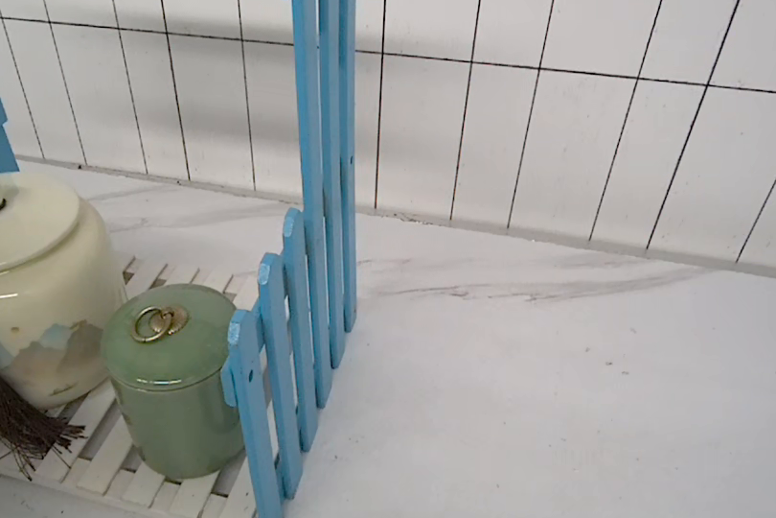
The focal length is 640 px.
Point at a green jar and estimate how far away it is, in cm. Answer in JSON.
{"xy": [164, 337], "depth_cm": 35.5}
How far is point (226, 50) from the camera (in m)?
0.627
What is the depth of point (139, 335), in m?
0.355
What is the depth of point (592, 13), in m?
0.499
